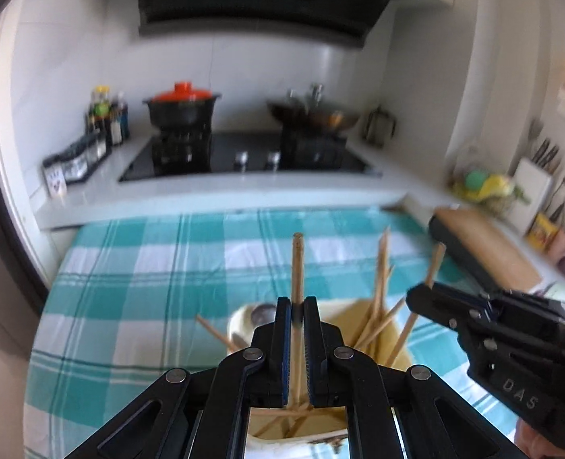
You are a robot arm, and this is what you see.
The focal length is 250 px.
How far is the checked tablecloth at (135, 289) from where the picture was taken?
=> 35.8cm
Now find how far point (342, 363) is from the cream utensil holder at (296, 438).
=> 11.7cm
Please tell me the depth of the cream utensil holder at (296, 438) as seen from the camera.
=> 12.8cm
Say the depth of point (249, 271).
=> 42.6cm
What's the distance to the red-lid pot at (181, 106) from the camera position?
=> 59.4cm
